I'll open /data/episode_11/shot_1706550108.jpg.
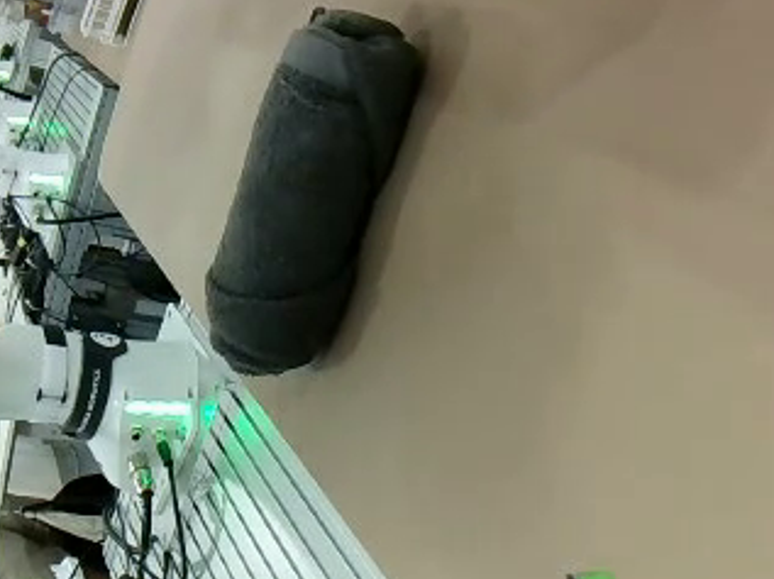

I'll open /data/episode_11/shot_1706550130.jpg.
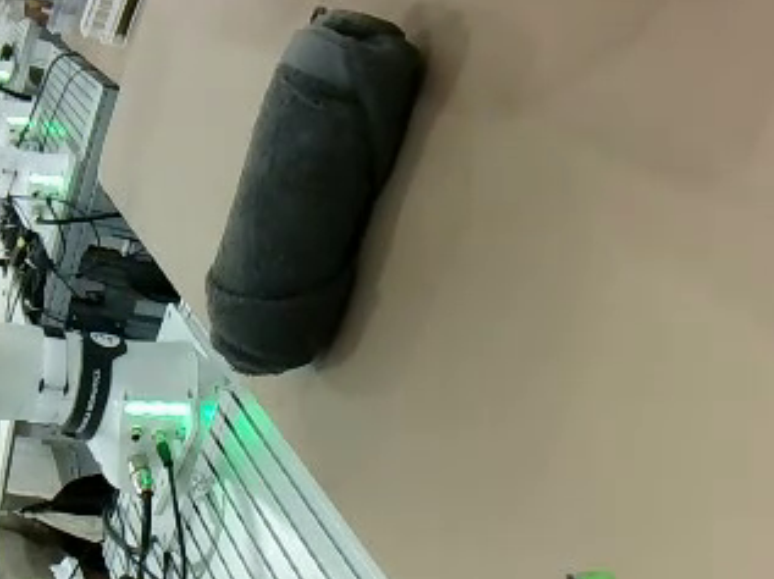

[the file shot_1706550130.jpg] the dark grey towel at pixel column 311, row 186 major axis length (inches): 8.4
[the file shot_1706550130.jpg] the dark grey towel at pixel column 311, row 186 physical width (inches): 3.0
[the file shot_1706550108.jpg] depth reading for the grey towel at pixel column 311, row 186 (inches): 18.4
